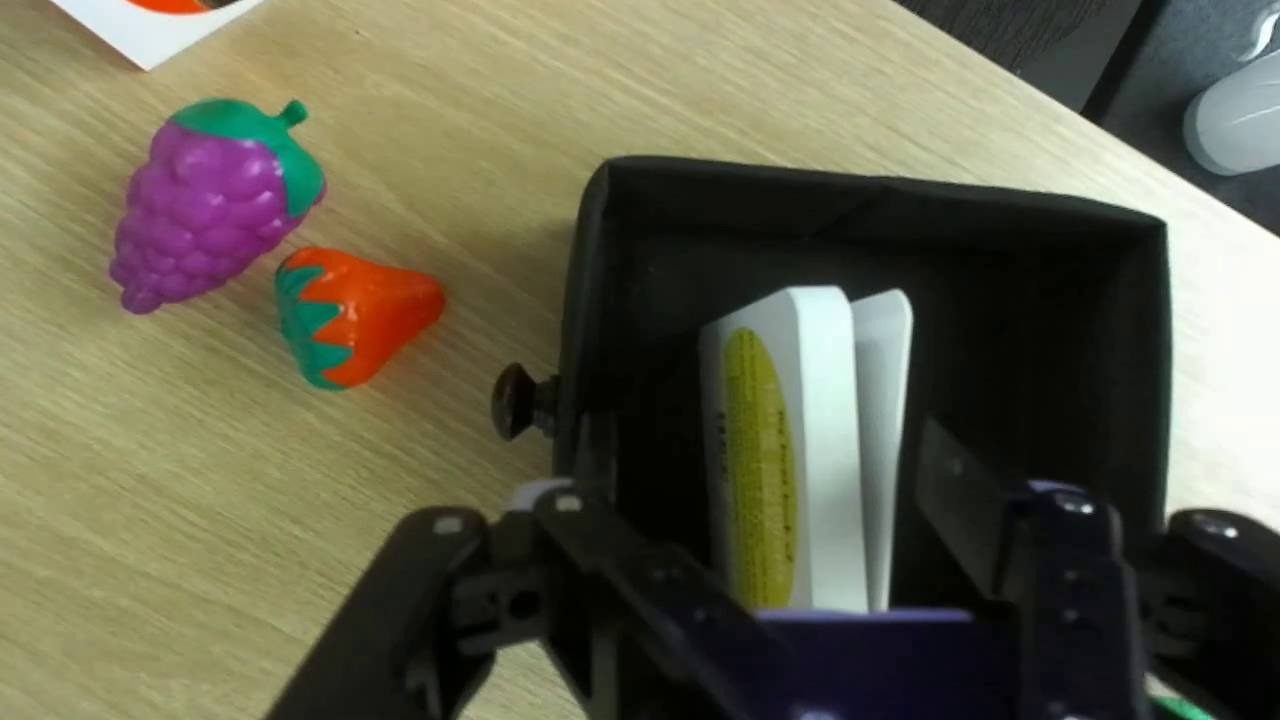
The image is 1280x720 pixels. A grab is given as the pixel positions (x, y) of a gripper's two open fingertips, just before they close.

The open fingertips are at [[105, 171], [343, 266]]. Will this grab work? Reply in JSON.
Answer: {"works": false, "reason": "blocked"}

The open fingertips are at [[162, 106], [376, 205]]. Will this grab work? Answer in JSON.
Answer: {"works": true}

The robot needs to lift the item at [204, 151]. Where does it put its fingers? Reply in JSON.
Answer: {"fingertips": [[97, 248], [349, 191]]}

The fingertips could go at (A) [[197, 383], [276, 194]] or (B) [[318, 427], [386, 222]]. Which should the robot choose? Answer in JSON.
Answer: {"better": "B", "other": "misses"}

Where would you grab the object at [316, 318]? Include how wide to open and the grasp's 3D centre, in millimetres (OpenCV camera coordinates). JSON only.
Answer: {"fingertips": [[331, 422], [394, 230]], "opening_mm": 67, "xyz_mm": [-91, -12, 242]}

